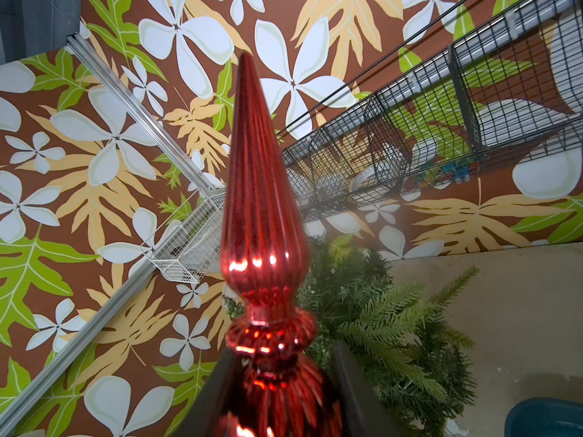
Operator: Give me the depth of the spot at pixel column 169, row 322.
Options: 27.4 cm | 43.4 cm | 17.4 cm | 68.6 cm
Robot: 68.6 cm
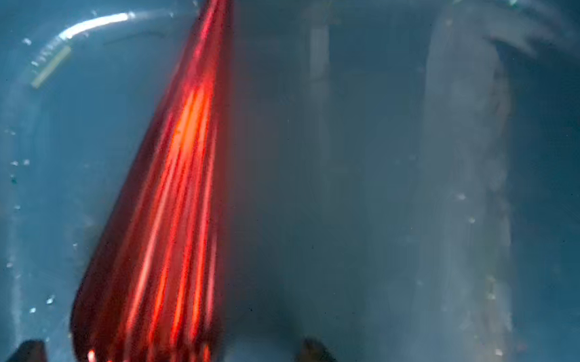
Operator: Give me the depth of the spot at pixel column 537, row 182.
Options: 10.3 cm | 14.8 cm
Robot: 10.3 cm
